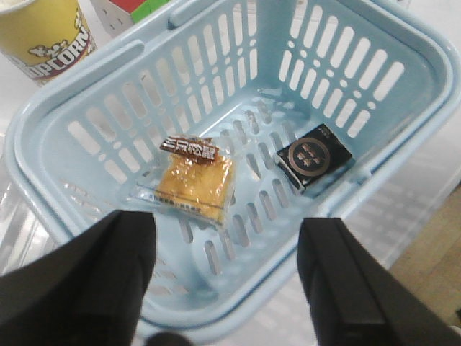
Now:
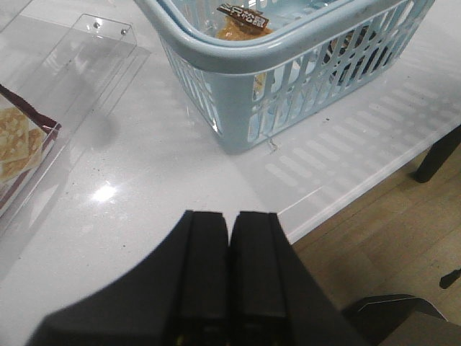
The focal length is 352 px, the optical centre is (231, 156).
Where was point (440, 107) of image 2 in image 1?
[406, 203]
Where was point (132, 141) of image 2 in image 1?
hidden
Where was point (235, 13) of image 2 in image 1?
[181, 148]
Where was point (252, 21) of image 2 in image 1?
[201, 153]
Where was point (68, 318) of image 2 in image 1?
on the gripper
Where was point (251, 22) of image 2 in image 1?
[200, 155]
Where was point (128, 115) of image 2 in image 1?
hidden
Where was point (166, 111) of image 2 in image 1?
hidden
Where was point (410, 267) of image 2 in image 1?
hidden
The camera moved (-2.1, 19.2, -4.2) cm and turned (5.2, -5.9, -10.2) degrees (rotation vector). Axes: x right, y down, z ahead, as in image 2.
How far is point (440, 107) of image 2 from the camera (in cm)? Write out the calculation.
Match in image 1: (406, 203)
Lens distortion: small
Corrected for the turn = (406, 203) rotated by (-5.2, 5.9, 10.2) degrees = (443, 276)
Disparity in y = 276 − 107 = 169 px
Pixels from centre = 276 − 156 = 120 px
Depth = (focal length × move down − pixels from centre × move ahead) / disparity = (352 × 19.2 − 120 × (-4.2)) / 169 = (6758.4 − (-504)) / 169 = 7262.4 / 169 = 43.0 cm
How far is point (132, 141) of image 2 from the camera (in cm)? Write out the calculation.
Match in image 1: hidden, so can't triangulate
Estimated depth ≈ 42.7 cm
